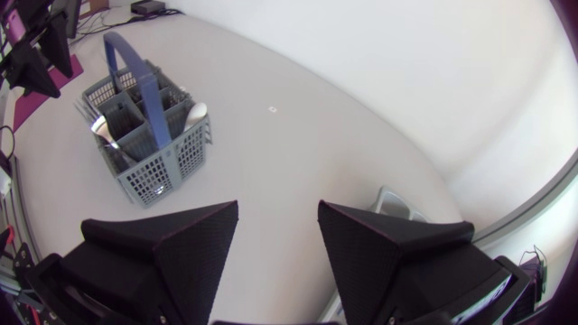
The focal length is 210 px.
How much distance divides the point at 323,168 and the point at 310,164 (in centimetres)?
3.1

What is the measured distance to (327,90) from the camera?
0.610 meters

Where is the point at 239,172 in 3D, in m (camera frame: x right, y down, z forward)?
(-0.073, 0.037, 0.362)

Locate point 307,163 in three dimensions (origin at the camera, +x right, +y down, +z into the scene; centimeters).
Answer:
(5.5, 2.4, 41.6)

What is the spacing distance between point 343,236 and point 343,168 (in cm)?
37.0

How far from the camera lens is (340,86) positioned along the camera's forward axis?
645 mm

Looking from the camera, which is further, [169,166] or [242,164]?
[242,164]

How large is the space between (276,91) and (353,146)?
24.7 cm

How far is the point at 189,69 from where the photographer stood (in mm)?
500

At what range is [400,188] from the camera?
0.451 m

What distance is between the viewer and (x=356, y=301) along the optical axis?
0.066m

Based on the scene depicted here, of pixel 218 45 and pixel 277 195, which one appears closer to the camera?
pixel 277 195

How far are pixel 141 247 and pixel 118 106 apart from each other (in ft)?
1.103

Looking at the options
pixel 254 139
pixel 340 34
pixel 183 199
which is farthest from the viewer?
pixel 340 34

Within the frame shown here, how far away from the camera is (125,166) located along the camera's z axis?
0.224 m

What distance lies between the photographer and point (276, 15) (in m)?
0.593

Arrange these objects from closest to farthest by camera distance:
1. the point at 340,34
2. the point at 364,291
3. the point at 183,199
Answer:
the point at 364,291, the point at 183,199, the point at 340,34

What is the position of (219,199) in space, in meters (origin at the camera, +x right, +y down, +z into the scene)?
(-0.102, 0.079, 0.322)

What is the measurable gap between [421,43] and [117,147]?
0.709 meters

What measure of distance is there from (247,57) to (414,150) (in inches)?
24.58

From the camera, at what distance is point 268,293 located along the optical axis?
0.251 m

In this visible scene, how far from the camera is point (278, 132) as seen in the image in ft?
1.464

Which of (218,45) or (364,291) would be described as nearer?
(364,291)
